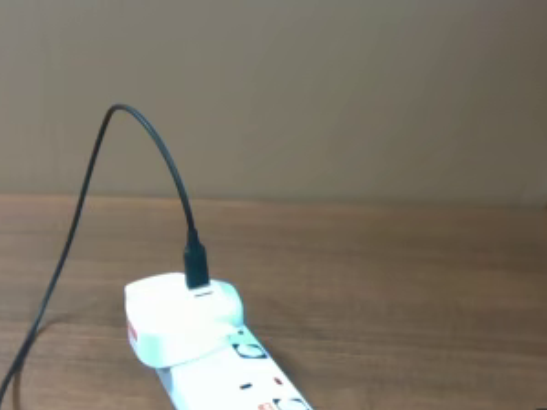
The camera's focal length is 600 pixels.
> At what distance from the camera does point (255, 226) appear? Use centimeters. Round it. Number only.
59
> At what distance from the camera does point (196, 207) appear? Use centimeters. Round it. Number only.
62
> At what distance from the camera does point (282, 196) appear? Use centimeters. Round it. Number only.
66
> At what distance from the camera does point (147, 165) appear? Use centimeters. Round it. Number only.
64
